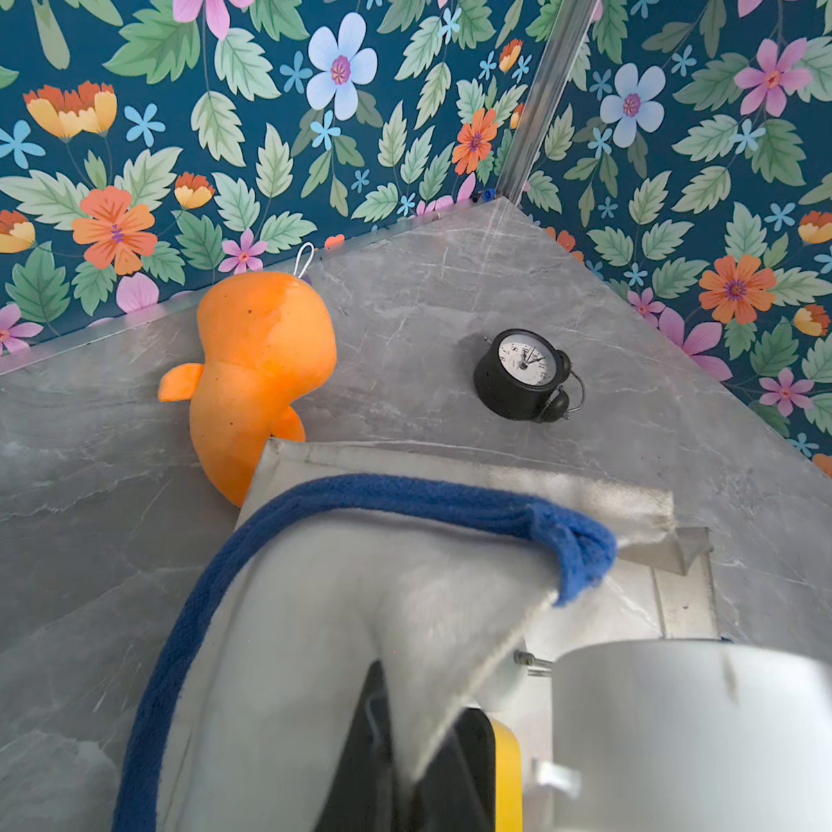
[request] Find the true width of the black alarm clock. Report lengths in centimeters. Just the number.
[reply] 11.4
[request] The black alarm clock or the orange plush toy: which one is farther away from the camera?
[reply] black alarm clock
